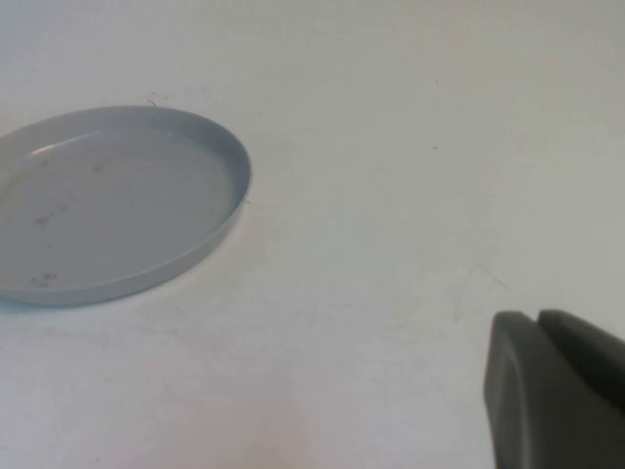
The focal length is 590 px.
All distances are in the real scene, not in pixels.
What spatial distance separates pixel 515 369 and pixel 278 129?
363 millimetres

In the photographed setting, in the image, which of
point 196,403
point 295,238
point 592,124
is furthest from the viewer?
point 592,124

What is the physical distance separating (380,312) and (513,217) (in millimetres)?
119

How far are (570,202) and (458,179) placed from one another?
0.071 meters

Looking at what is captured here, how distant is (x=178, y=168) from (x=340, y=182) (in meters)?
0.110

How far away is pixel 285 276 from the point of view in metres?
0.327

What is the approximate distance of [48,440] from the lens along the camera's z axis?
0.252m

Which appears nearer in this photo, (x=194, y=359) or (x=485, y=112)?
(x=194, y=359)

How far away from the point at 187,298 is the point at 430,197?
169 millimetres

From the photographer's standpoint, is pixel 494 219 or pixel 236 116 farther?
pixel 236 116

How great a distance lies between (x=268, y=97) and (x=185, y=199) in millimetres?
146

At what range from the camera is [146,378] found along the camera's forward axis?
0.906 feet

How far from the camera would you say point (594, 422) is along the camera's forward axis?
75mm

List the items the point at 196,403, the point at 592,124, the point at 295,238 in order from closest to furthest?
the point at 196,403 → the point at 295,238 → the point at 592,124

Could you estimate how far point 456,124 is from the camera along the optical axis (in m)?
0.451

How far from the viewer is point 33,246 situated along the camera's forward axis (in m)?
0.340

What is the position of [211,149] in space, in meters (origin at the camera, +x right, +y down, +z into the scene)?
(-0.065, -0.064, 0.410)

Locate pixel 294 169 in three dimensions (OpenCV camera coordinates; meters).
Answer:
(-0.007, -0.049, 0.404)

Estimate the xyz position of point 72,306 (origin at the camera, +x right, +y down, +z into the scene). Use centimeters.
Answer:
(-12.1, 3.4, 30.9)

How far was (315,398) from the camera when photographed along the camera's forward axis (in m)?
0.269

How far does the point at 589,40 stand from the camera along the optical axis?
22.73 inches

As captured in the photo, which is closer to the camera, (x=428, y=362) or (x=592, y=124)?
(x=428, y=362)

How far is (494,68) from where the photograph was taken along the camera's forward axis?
1.721ft
